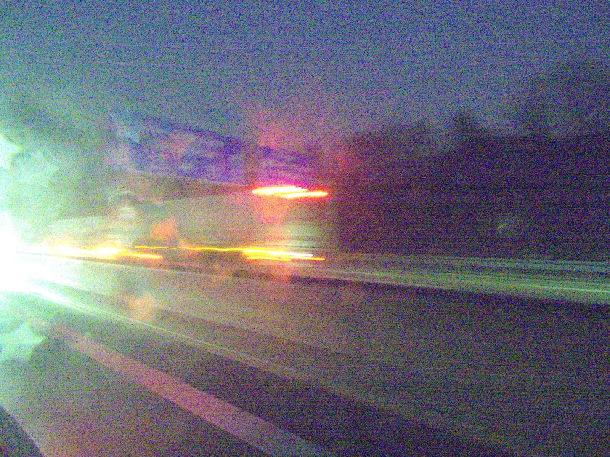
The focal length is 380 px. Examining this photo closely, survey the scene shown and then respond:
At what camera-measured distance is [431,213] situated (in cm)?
3566

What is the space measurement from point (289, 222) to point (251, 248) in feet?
8.46

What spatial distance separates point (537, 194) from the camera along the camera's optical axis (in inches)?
1233

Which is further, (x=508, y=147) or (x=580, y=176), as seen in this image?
(x=508, y=147)

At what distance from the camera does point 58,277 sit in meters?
9.25

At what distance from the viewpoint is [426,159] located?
43.0 meters

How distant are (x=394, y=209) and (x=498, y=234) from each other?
1189 centimetres

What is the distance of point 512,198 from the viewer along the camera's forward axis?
107 ft

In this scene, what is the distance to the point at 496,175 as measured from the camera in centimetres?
3844

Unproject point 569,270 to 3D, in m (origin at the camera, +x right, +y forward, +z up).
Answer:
(14.63, 21.19, -2.26)

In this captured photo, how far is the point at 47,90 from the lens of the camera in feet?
3.51

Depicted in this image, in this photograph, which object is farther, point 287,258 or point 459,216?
point 459,216

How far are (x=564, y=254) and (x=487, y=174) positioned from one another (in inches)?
633

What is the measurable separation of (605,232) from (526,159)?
1049 centimetres

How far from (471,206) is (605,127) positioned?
12255mm

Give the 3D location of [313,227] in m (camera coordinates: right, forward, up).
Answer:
(0.33, 15.16, 0.02)

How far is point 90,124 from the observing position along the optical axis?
1.57 meters

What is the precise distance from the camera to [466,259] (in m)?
25.0

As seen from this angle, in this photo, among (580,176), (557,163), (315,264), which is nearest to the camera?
(315,264)

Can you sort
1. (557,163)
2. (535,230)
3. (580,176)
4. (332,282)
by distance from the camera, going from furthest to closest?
(557,163) > (580,176) > (535,230) > (332,282)

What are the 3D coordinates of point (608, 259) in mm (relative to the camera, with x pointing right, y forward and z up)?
(18223, 23000, -1822)

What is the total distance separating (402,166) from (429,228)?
44.1 feet

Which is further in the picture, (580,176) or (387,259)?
(580,176)
